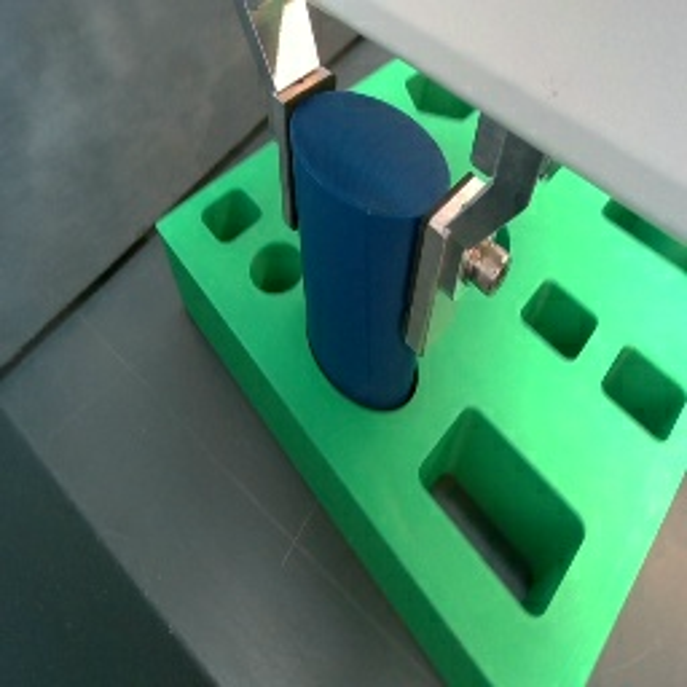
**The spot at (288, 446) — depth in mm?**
202 mm

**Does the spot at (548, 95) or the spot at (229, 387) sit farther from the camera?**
The spot at (229, 387)

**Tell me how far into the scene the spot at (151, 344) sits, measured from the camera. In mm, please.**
245 mm

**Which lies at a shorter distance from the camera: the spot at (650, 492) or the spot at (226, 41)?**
The spot at (650, 492)

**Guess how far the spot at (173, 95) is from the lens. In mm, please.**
293 mm

